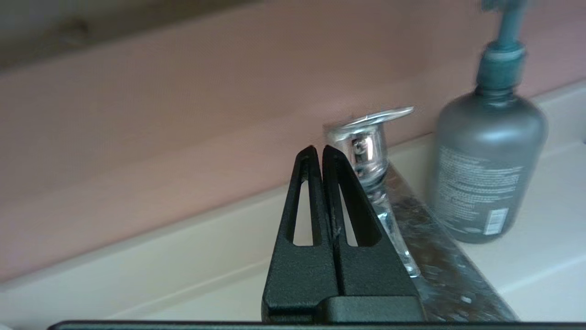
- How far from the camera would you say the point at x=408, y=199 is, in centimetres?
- It's 18.6 centimetres away.
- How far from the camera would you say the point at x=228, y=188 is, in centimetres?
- It's 28.4 centimetres away.
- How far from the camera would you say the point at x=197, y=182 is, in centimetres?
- It's 27.1 centimetres away.
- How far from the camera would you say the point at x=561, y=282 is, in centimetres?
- It's 24.5 centimetres away.
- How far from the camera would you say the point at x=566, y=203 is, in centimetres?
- It's 28.7 centimetres away.
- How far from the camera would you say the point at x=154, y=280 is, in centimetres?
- It's 30.7 centimetres away.
